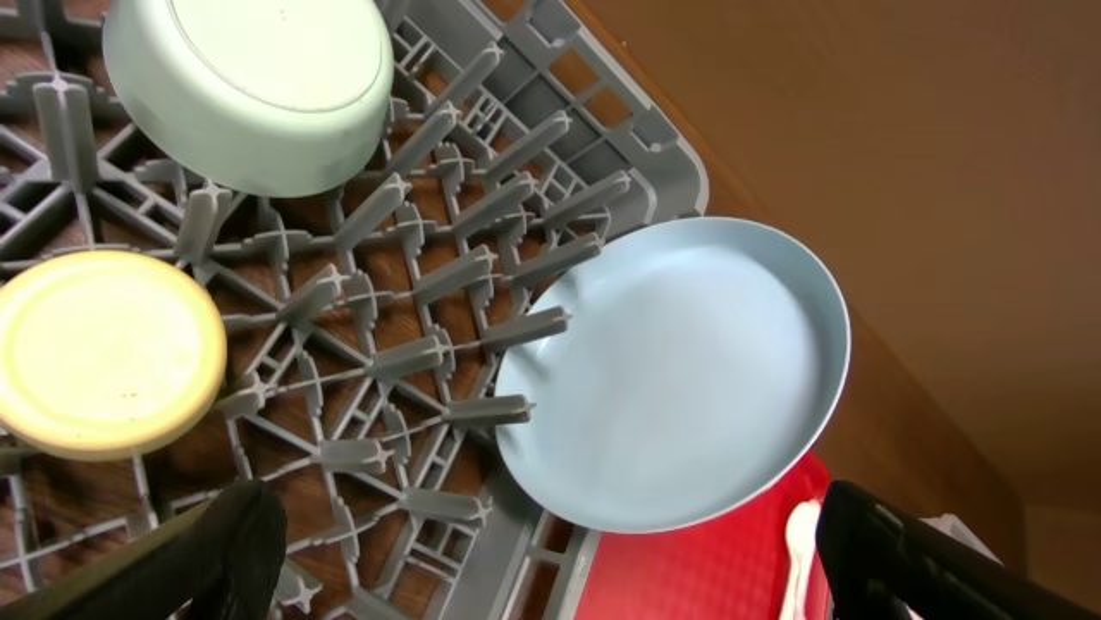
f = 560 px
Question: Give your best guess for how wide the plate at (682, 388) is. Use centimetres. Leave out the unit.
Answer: 18.2

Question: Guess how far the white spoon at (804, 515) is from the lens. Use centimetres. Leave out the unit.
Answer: 51.7

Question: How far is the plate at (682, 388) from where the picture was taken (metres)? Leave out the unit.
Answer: 0.281

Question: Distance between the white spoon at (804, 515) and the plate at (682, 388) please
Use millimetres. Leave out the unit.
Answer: 328

